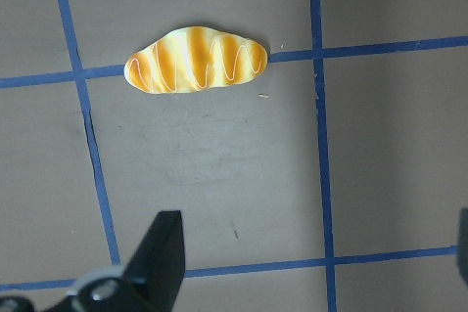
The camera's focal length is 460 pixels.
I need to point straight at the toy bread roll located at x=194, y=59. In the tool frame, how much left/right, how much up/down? 10.4 cm to the left, 2.7 cm up.
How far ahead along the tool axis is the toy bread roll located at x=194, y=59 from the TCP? Around 27.3 cm.
